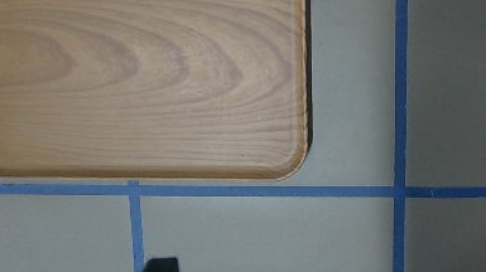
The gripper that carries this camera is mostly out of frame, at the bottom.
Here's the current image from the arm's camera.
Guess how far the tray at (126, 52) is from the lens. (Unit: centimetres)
51.4
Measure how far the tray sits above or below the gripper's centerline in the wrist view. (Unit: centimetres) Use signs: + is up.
2.5
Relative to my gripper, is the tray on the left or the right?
left
